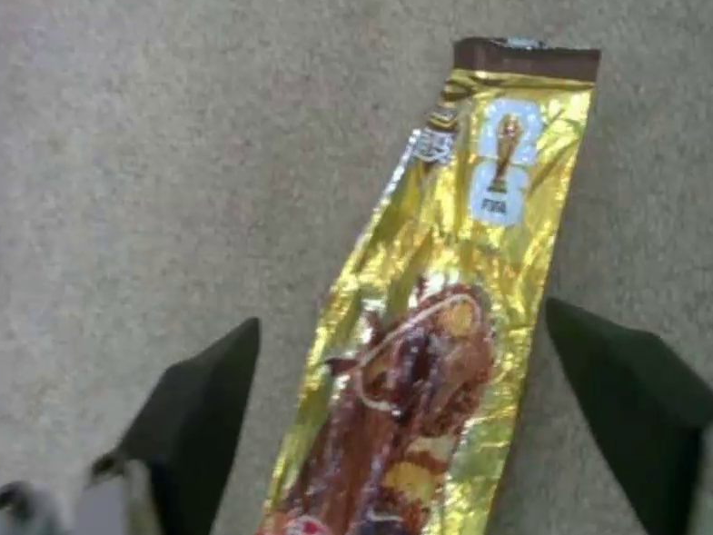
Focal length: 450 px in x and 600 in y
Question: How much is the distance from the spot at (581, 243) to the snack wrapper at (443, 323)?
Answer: Roughly 55 mm

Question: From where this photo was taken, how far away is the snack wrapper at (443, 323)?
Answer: Roughly 143 mm

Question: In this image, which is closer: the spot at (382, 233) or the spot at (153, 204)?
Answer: The spot at (382, 233)

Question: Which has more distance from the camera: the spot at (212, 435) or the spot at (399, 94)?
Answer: The spot at (399, 94)

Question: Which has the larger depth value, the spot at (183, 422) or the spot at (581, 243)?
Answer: The spot at (581, 243)

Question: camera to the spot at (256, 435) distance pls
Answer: Roughly 166 mm

